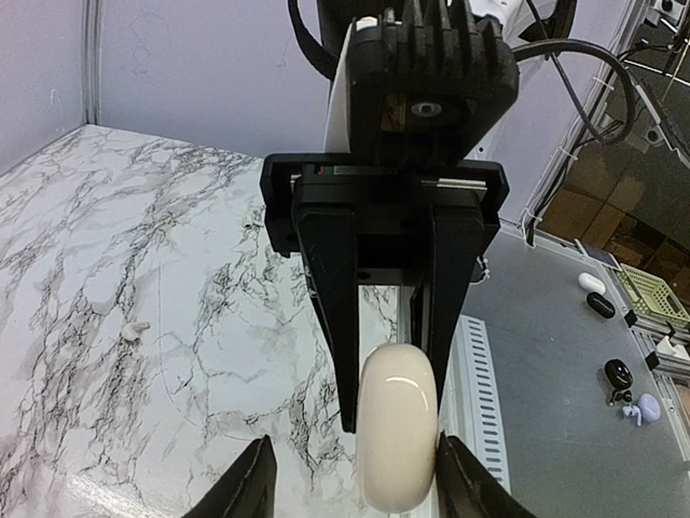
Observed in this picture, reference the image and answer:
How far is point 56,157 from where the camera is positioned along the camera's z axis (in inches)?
19.73

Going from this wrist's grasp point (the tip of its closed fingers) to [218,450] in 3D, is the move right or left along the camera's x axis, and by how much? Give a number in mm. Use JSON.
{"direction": "left", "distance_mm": 111}

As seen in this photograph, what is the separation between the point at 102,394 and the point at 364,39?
0.338 meters

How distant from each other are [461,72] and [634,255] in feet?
11.537

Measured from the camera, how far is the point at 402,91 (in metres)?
0.068

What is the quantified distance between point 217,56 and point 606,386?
87.2cm

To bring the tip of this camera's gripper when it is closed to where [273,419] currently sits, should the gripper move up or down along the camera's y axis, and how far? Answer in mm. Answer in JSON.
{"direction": "down", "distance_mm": 81}

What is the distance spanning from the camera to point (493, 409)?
36.3 cm

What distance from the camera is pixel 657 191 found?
85.58 inches

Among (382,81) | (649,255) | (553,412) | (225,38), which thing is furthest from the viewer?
(649,255)

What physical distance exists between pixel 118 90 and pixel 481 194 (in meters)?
0.832

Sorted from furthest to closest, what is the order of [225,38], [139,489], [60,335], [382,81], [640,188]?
[640,188]
[225,38]
[60,335]
[139,489]
[382,81]

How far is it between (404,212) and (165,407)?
270 millimetres

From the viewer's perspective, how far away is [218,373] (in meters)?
0.314

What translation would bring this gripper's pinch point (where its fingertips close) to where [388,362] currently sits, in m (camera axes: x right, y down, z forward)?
(0.010, -0.026, 0.009)

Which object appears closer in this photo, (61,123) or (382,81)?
(382,81)

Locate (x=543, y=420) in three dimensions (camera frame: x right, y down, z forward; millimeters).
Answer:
(228, 182, 365)

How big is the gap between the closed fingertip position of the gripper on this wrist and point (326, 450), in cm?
22.1

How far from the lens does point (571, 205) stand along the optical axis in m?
2.397

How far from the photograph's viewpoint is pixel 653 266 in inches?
101.33

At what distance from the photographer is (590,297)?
1.905ft

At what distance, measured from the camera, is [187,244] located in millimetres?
430

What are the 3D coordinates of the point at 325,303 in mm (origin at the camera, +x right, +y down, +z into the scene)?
(-9, 13, 122)

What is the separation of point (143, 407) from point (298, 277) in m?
0.235

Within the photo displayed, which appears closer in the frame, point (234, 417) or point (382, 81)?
point (382, 81)

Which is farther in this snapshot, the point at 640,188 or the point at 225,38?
the point at 640,188

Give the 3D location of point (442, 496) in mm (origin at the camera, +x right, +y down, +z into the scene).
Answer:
(24, 62, 82)
